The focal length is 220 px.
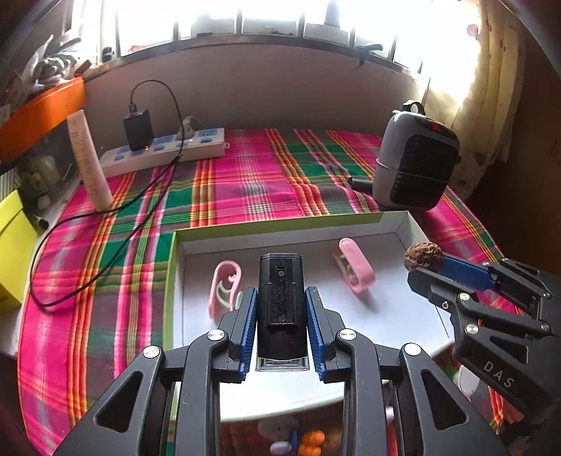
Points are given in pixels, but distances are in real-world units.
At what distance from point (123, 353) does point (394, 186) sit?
331mm

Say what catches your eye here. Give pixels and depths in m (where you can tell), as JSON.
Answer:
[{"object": "power strip", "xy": [165, 151], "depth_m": 0.291}, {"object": "plaid cloth", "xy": [245, 182], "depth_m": 0.278}, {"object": "white box lid", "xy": [403, 225], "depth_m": 0.219}, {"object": "walnut", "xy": [423, 258], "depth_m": 0.125}, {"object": "pink tube", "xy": [89, 161]}]

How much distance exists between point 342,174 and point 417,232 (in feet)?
0.523

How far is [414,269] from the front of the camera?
126 millimetres

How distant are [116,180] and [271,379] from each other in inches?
14.38

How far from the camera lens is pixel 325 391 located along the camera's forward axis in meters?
0.125

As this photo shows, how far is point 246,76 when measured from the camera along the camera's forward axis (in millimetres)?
370

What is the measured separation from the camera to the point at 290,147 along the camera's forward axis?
1.199ft

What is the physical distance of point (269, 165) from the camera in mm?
315

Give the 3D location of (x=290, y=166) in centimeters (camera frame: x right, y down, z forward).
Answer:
(1.6, -11.0, 31.9)

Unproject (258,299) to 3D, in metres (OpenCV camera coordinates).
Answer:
(-0.011, 0.032, 0.109)

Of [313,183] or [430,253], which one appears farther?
[313,183]

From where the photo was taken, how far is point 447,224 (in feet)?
0.867

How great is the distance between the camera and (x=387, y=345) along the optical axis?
149 millimetres

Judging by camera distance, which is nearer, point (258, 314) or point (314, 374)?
point (258, 314)

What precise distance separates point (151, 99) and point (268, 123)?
28.4 centimetres

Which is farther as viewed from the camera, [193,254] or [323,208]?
[323,208]

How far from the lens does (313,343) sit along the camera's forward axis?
83 millimetres
